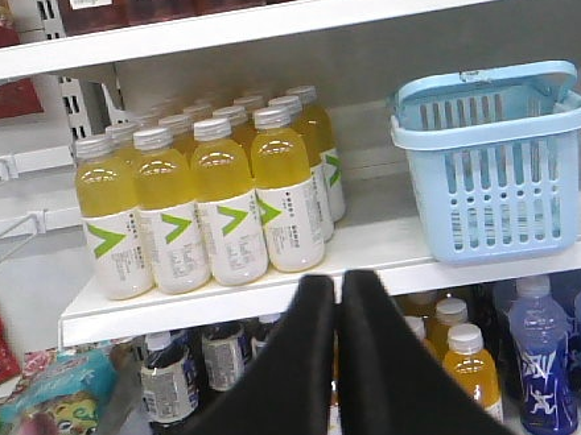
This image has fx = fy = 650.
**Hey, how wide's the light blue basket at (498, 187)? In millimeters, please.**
Best guess: 165 mm.

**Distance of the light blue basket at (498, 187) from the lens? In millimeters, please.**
Roughly 650 mm from the viewpoint.

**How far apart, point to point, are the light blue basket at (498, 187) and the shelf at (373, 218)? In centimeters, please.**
Around 24.9 cm, point to point.

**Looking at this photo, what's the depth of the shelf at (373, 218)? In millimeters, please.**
The camera is 866 mm from the shelf at (373, 218).

